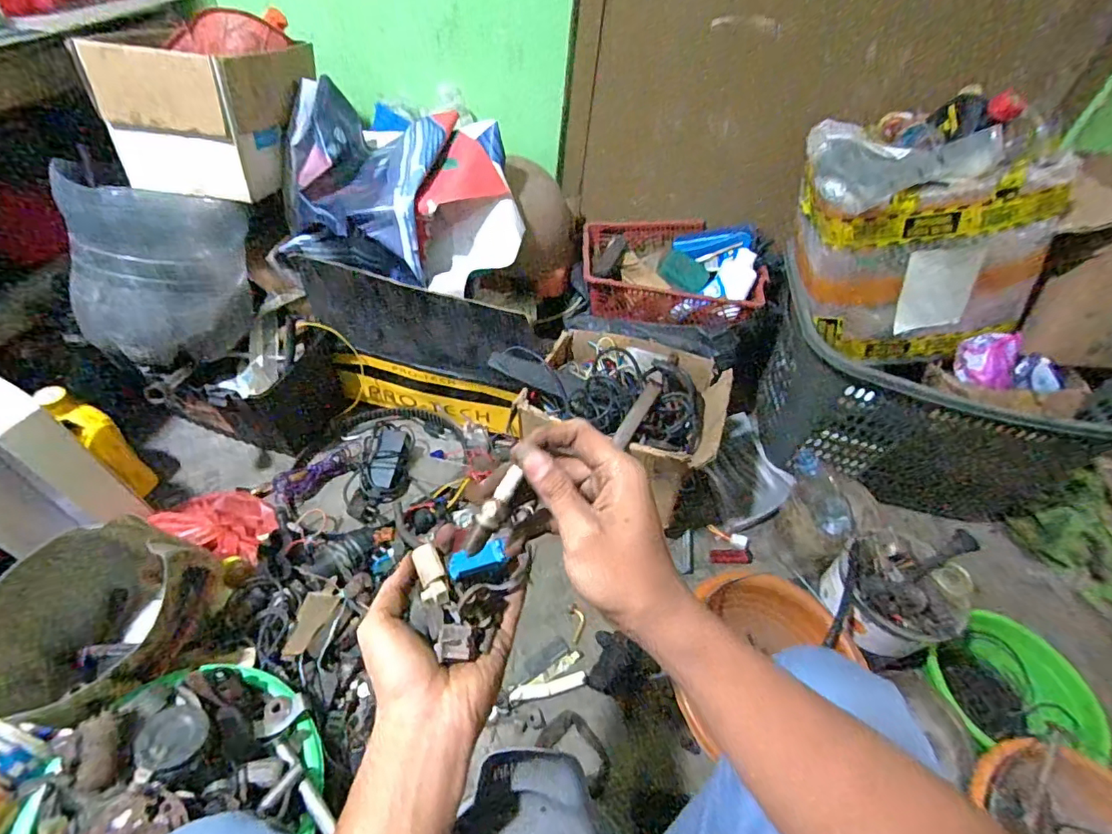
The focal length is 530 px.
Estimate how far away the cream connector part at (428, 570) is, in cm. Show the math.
Opposite edges: (423, 543), (438, 605)
Real size ≈ 4.5 cm
Size in pixels = √((438 − 423)² + (605 − 543)²) = 64 px
Depth = focal length × real size ÷ size in pixels = 530 × 4.5 ÷ 64 = 37.3 cm
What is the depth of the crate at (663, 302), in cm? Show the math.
Opposite edges: (582, 271), (767, 271)
Real size ≈ 36.9 cm
Size in pixels = 767 − 582 = 185 px
Depth = focal length × real size ÷ size in pixels = 530 × 36.9 ÷ 185 = 105.7 cm
